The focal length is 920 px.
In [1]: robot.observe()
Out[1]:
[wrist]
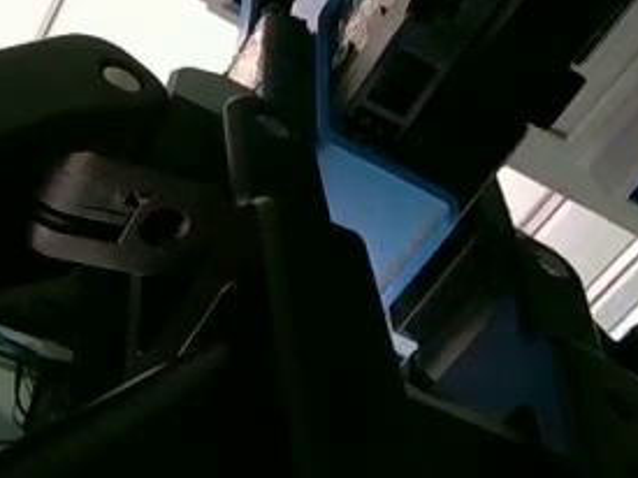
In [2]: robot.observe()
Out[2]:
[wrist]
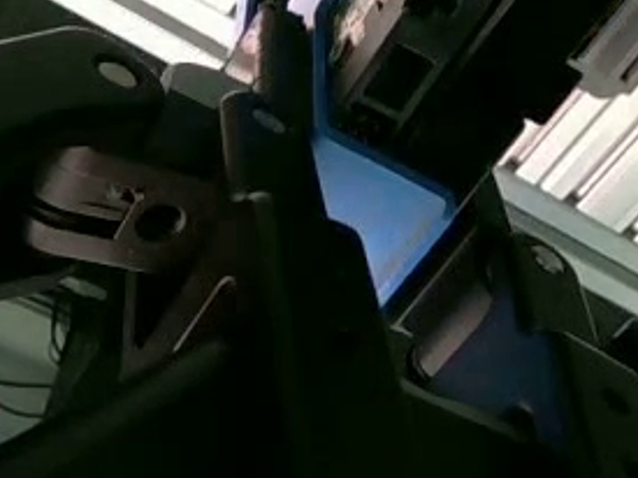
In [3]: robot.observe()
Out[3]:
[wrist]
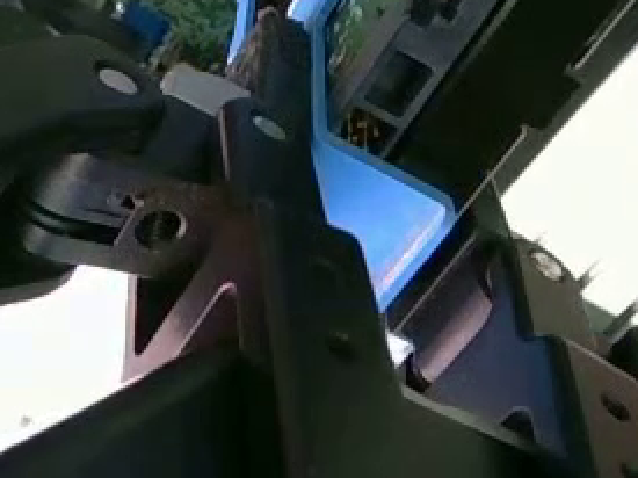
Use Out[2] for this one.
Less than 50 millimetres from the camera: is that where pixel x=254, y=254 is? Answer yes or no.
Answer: no
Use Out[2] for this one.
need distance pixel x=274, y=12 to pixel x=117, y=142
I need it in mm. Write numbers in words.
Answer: sixty millimetres
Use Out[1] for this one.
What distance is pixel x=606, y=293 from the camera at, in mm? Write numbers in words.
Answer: three hundred forty-nine millimetres
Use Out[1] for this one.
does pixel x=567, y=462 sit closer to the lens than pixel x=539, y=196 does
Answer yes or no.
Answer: yes
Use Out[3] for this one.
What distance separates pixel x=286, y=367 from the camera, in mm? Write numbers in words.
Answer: eighty millimetres
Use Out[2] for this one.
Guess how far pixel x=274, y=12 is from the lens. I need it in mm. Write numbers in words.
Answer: one hundred fifty-nine millimetres
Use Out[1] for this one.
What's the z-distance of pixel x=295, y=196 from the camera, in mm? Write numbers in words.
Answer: one hundred four millimetres
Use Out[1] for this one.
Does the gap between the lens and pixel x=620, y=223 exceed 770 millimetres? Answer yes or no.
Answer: no
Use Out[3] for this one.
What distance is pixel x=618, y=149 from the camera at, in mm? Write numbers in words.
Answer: five hundred three millimetres
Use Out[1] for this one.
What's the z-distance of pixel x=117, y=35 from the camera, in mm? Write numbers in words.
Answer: two hundred eighty-nine millimetres
